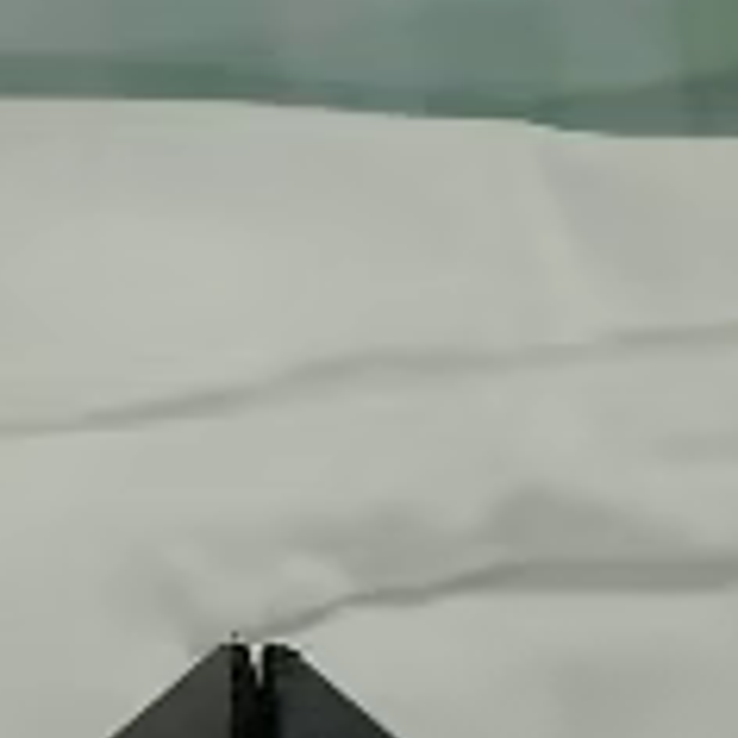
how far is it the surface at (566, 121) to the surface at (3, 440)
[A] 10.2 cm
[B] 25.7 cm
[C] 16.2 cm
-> [C] 16.2 cm
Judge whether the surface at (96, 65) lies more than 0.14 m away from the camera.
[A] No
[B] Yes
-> [B] Yes
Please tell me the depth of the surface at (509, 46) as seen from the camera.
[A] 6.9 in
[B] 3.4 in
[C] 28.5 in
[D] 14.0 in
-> [D] 14.0 in
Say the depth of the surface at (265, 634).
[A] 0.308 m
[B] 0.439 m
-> [A] 0.308 m
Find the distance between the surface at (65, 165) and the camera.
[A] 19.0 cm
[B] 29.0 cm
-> [B] 29.0 cm
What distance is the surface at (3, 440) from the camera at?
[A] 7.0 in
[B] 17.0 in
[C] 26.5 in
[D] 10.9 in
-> [D] 10.9 in
